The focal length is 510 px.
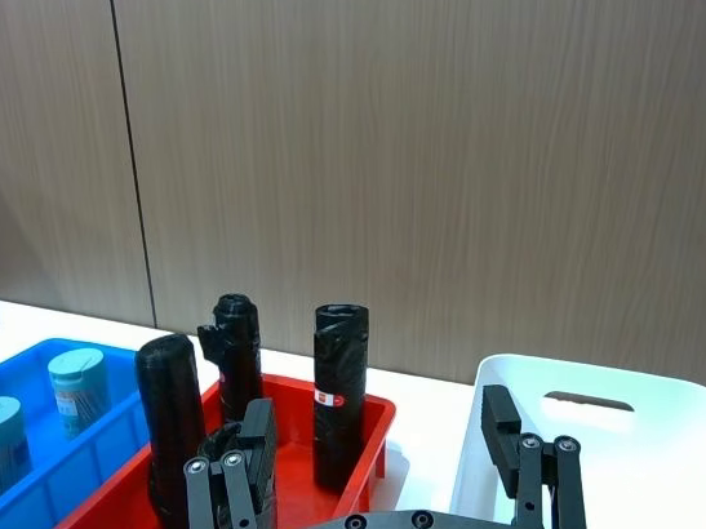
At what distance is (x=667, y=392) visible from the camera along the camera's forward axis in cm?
42.2

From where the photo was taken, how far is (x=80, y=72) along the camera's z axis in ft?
2.131

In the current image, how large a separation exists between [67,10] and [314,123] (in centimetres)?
34.9

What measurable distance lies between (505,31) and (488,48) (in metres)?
0.021

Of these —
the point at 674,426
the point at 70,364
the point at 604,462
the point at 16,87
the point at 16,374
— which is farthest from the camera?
the point at 16,87

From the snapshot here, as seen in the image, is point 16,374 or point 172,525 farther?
point 16,374

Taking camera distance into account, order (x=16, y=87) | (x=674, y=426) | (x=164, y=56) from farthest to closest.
(x=16, y=87), (x=164, y=56), (x=674, y=426)

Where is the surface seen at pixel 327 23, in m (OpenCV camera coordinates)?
(-0.028, -0.259, 0.538)

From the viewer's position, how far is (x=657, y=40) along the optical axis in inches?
17.55

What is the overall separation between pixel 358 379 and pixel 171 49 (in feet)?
1.486

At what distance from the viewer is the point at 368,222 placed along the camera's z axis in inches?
23.46

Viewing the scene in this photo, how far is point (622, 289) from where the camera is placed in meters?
0.528

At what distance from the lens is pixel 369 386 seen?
62.4cm

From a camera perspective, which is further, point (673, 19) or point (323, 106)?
point (323, 106)

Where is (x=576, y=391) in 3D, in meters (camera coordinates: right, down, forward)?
(0.198, 0.113, 0.447)

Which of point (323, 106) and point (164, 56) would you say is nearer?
point (323, 106)

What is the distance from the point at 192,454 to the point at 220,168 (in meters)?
0.364

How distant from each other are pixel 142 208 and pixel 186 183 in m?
0.083

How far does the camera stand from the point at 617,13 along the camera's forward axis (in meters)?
0.449

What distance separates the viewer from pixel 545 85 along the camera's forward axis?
48.9 cm

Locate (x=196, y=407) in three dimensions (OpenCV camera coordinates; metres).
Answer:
(-0.117, 0.107, 0.387)

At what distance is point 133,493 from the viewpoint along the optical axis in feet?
1.276

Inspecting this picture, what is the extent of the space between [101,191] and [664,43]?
2.253ft
